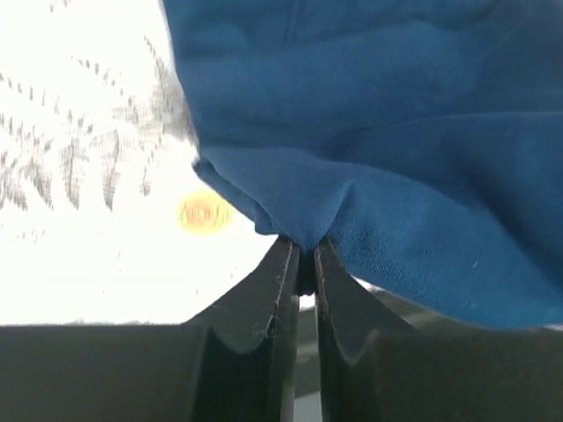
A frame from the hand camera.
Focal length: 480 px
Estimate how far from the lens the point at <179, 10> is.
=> Somewhere near 231 millimeters.
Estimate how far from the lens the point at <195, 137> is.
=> Somewhere near 279 millimeters.
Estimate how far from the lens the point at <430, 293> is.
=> Somewhere near 147 millimeters.
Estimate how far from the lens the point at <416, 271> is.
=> Somewhere near 143 millimeters.
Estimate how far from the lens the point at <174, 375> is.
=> Somewhere near 38 millimeters.
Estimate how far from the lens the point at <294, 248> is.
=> Somewhere near 129 millimeters.
